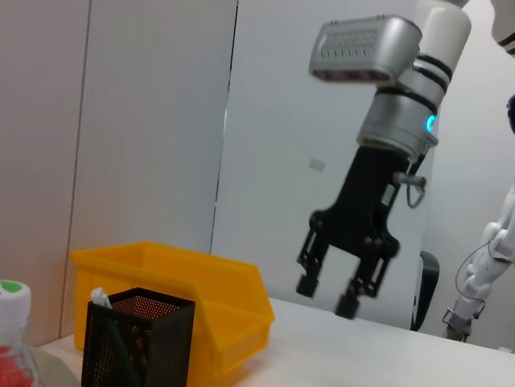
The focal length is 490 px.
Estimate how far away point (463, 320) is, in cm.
191.7
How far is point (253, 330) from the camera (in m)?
0.57
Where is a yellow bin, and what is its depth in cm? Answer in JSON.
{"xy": [186, 281], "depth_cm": 50.9}
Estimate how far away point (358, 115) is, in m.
0.89
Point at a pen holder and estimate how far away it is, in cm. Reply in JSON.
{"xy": [137, 342], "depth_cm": 42.1}
